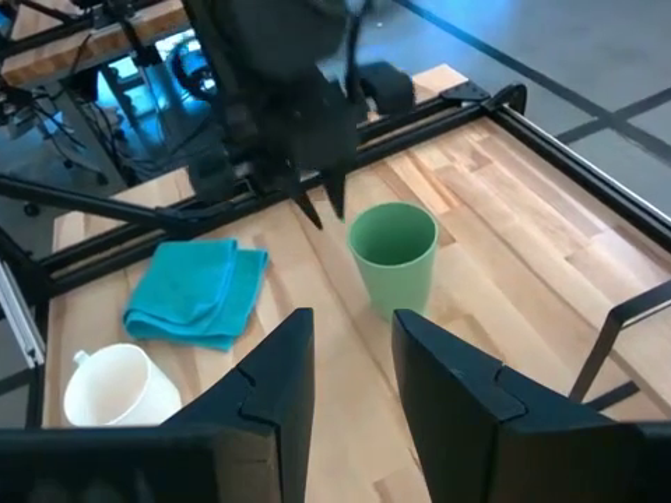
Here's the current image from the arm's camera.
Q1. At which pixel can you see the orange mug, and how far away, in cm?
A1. Not in frame

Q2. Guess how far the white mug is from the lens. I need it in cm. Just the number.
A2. 44.8

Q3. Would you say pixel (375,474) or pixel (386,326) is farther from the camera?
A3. pixel (386,326)

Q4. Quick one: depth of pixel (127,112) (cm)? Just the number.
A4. 205.7

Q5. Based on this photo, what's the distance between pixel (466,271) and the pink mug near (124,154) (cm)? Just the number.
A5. Not visible

